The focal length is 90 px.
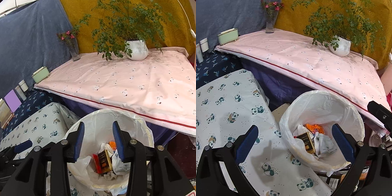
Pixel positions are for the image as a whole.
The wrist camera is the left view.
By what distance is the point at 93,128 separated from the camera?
0.339 meters

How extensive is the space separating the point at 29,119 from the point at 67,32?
91.9 cm

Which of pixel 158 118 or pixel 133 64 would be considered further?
pixel 133 64

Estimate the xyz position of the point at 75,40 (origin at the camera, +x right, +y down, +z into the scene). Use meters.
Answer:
(-0.271, -0.684, 0.942)

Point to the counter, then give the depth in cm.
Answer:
[128,84], 35.8 cm

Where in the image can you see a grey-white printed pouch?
(120, 164)

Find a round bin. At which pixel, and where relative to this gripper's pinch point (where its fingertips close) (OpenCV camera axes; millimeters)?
[150,135], offset (129, 52, 64)

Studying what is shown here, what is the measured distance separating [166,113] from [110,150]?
27.2 centimetres

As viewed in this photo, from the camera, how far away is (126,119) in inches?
11.39

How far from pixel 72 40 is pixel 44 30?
15.69 inches

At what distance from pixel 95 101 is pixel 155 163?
0.985ft

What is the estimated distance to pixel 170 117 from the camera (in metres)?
0.190

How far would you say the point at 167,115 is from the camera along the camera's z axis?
19.6 centimetres

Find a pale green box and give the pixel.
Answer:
(40, 74)

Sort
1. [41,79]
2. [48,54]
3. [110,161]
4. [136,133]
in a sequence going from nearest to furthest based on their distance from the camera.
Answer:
[136,133], [110,161], [41,79], [48,54]

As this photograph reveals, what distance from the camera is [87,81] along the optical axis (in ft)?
1.579

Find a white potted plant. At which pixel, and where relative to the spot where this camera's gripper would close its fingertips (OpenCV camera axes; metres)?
[137,50], offset (0.228, -0.328, 0.340)

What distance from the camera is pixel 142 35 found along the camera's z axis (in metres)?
0.334

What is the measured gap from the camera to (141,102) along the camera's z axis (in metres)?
0.259

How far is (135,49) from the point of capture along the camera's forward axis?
471 millimetres

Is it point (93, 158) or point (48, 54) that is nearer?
point (93, 158)

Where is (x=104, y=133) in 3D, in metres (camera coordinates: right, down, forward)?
(0.026, 0.146, 0.371)
